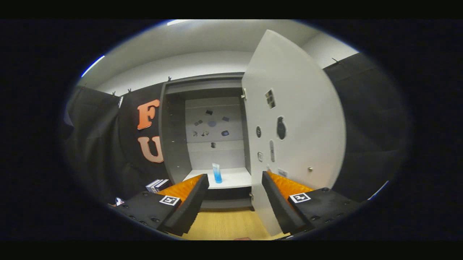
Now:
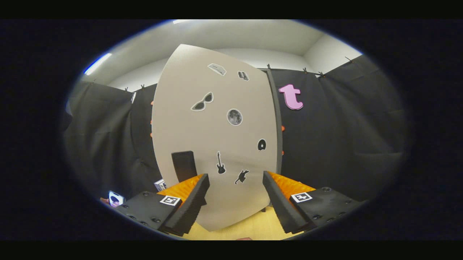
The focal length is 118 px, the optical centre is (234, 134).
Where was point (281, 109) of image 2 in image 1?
hidden
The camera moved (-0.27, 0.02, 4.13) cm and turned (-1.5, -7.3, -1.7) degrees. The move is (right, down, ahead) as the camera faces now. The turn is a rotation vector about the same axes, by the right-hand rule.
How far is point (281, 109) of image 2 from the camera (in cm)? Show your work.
In image 1: hidden, so can't triangulate
Estimated depth: about 88.7 cm
